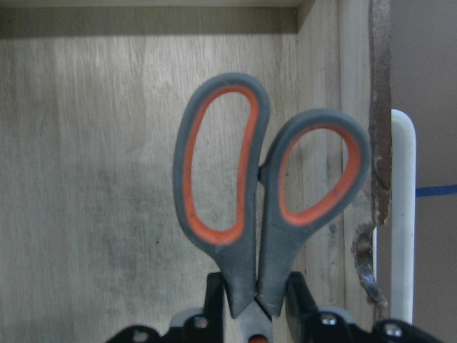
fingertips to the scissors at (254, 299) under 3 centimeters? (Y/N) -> Y
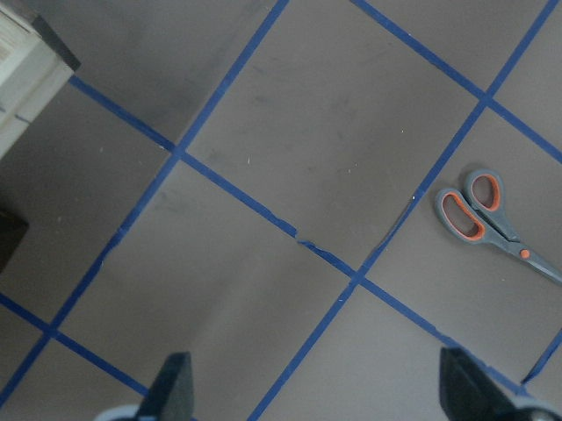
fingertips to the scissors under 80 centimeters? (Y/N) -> Y
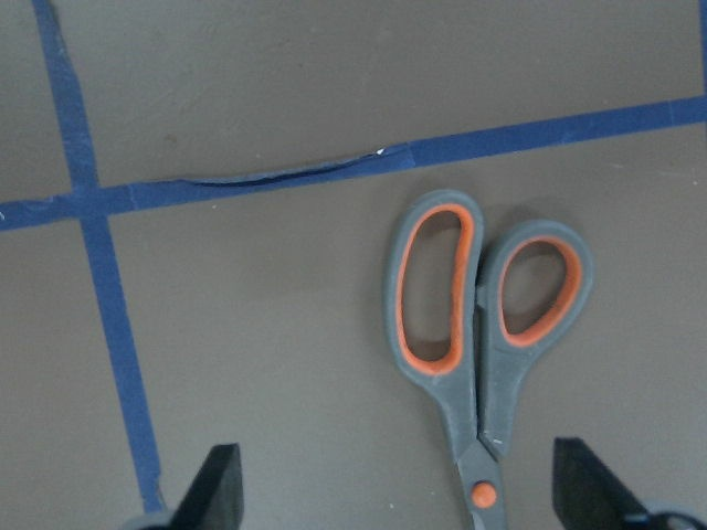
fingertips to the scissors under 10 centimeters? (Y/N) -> Y
